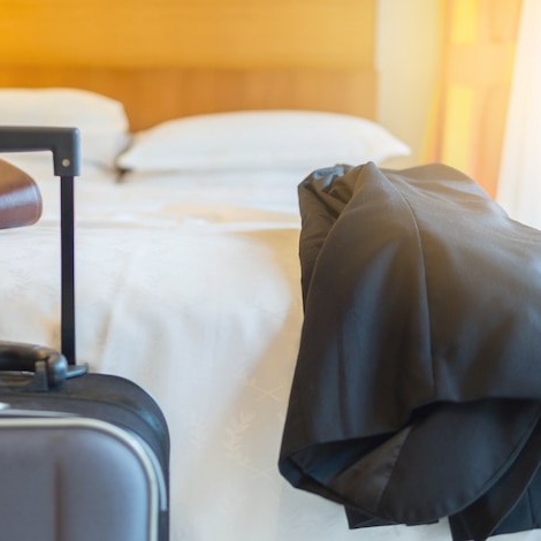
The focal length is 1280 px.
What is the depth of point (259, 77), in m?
3.380
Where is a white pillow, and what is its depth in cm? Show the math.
Location: (260, 141)
Opposite edges: (120, 157), (403, 143)
Size in the image = sqrt((403 - 120)^2 + (157 - 143)^2) = 283 px
Real size ≈ 65.6 cm
Depth = focal length * real size / size in the image = 1280 * 65.6 / 283 = 296.7 cm
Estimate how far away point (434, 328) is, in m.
1.472
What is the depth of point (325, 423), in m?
1.472
